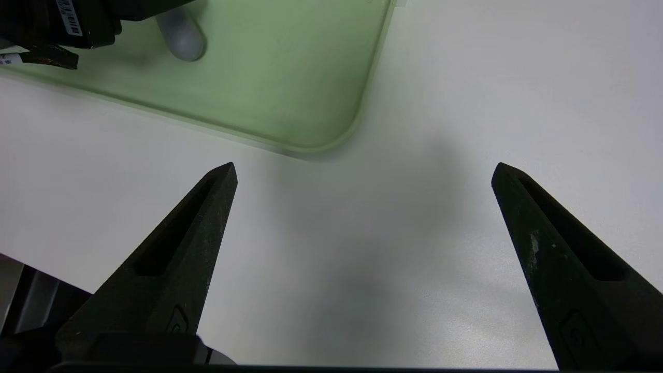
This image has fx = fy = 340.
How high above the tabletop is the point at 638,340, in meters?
0.140
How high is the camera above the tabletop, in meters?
0.210
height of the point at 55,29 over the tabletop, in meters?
0.081
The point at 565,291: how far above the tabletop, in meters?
0.125
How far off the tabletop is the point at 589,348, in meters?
0.132
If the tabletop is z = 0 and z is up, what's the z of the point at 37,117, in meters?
0.000
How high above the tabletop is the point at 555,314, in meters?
0.120
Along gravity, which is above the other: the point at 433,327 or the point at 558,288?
point at 558,288
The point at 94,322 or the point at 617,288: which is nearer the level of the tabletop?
point at 617,288
